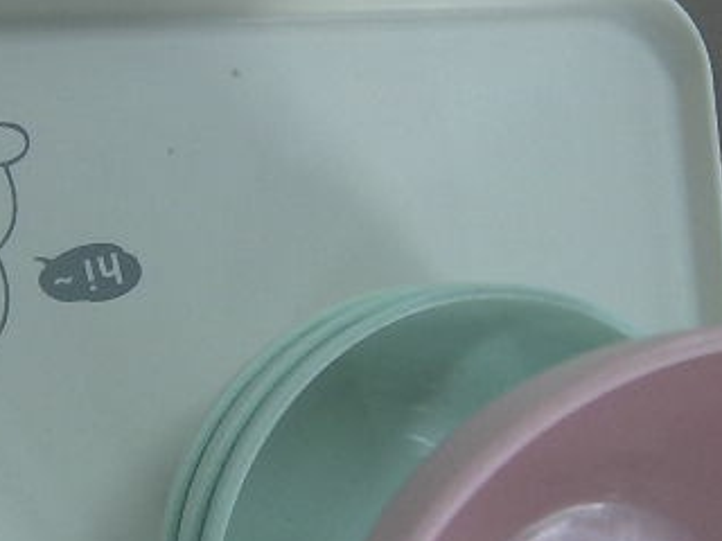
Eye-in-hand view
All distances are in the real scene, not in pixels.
Q: Between the spot at pixel (355, 131) and the spot at pixel (637, 224), how far is it? No need to be exact.
A: 10 centimetres.
Q: Does the spot at pixel (28, 161) appear deeper in the image than the spot at pixel (687, 228)?
A: No.
Q: Give the depth of the spot at pixel (486, 109) relative to the camera. No need to be exact.
A: 33 centimetres.
Q: Can you tell how far the spot at pixel (637, 224) is from the camera? No need to be exact.
A: 35 centimetres.
Q: Find the depth of the spot at pixel (678, 181). No need to be exact.
A: 36 centimetres.
Q: depth from camera for the spot at pixel (355, 131)
No need to be exact.
A: 32 centimetres.
Q: Depth to the spot at pixel (556, 32), please. No need to be exact.
A: 34 centimetres.
